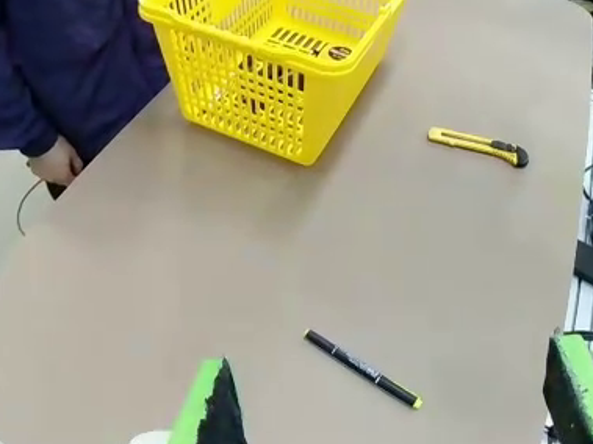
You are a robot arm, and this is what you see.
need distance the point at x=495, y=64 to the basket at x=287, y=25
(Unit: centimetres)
About 35.1 centimetres
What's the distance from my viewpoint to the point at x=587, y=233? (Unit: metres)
About 0.855 metres
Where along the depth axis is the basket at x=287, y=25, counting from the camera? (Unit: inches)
About 34.7 inches
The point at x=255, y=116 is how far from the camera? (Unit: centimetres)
About 65.1 centimetres
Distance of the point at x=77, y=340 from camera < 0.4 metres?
No
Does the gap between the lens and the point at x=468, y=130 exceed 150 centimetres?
No
